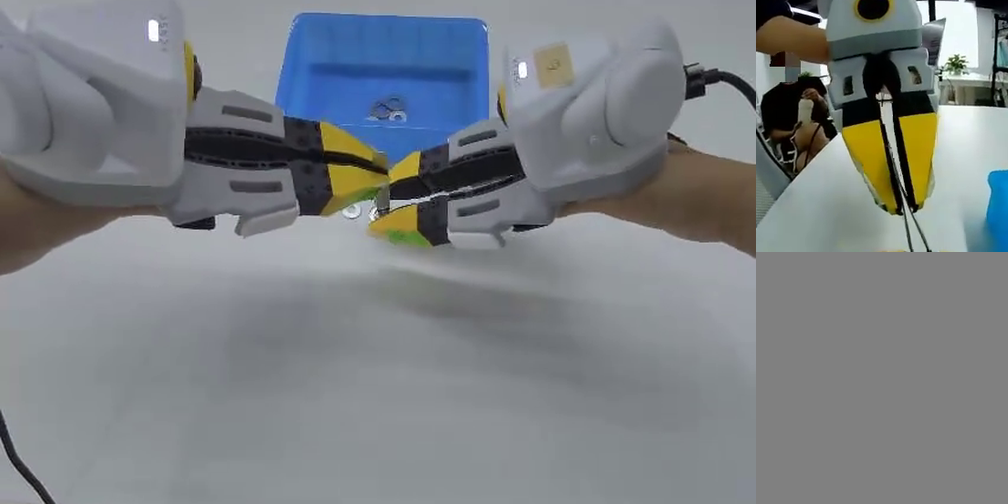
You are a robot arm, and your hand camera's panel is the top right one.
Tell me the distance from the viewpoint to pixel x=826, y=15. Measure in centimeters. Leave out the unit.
14.8
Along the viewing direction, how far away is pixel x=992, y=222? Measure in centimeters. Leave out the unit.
14.2
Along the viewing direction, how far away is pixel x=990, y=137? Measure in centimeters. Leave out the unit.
36.2
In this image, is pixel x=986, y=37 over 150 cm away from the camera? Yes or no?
yes
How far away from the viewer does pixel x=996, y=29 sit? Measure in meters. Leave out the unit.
1.449
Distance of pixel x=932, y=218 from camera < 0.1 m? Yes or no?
no
